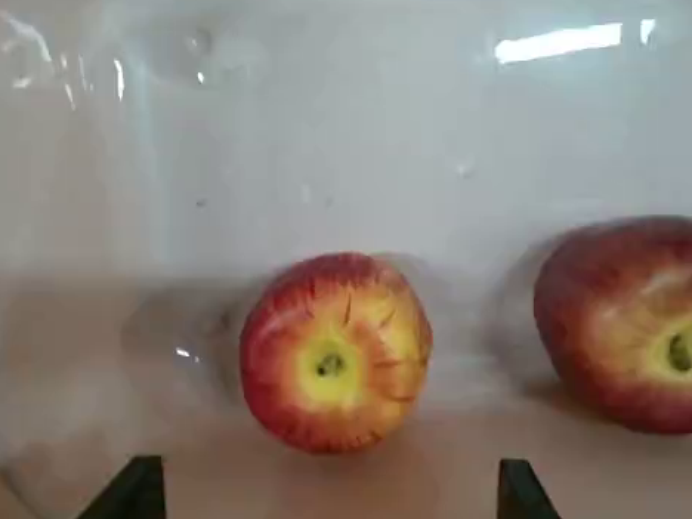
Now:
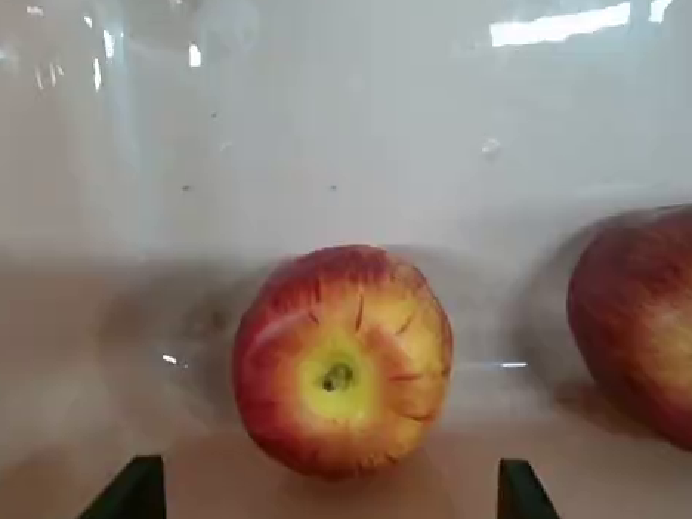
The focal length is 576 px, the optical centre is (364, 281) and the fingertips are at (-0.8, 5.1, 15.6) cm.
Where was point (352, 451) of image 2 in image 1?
[342, 429]
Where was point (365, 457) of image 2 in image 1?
[354, 434]
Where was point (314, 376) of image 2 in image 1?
[309, 363]
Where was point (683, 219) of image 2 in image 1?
[625, 230]
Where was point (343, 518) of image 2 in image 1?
[335, 487]
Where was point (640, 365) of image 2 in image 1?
[587, 356]
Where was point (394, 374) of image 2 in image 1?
[377, 362]
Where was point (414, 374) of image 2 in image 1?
[395, 361]
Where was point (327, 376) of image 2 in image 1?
[320, 364]
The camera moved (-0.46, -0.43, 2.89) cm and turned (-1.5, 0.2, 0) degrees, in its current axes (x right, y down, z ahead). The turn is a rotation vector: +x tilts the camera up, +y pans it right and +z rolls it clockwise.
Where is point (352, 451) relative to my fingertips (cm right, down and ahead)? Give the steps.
In image 1: (342, 429)
Lens distortion: small
Corrected for the turn = (342, 429) rotated by (1.5, -0.2, 0) degrees = (340, 413)
Shift in y = 413 - 451 = -38 px
Pixels from centre = 413 - 281 = 132 px
Depth = (focal length * move down - pixels from centre * move ahead) / shift = (576 * (-0.43) - 132 * 2.89) / (-38) = (-247.68 - 381.48) / (-38) = -629.16 / (-38) = 16.6 cm
Right of the camera = (x - centre x) * depth / focal length = (352 - 364) * 16.6 / 576 = -0.3 cm
Down from the camera = (y - centre y) * depth / focal length = (451 - 281) * 16.6 / 576 = 4.9 cm
Offset = (right, down, depth) - fingertips = (-0.3, 4.9, 16.6) - (-0.8, 5.1, 15.6) = (0.5, -0.2, 1.0) cm
Between the fingers? maybe
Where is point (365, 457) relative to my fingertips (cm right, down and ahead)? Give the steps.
In image 1: (354, 434)
Lens distortion: small
Corrected for the turn = (354, 434) rotated by (1.5, -0.2, 0) degrees = (352, 418)
Shift in y = 418 - 457 = -39 px
Pixels from centre = 418 - 281 = 137 px
Depth = (focal length * move down - pixels from centre * move ahead) / shift = (576 * (-0.43) - 137 * 2.89) / (-39) = (-247.68 - 395.93) / (-39) = -643.61 / (-39) = 16.5 cm
Right of the camera = (x - centre x) * depth / focal length = (365 - 364) * 16.5 / 576 = 0.0 cm
Down from the camera = (y - centre y) * depth / focal length = (457 - 281) * 16.5 / 576 = 5.0 cm
Offset = (right, down, depth) - fingertips = (0.0, 5.0, 16.5) - (-0.8, 5.1, 15.6) = (0.8, -0.1, 0.9) cm
Between the fingers? maybe
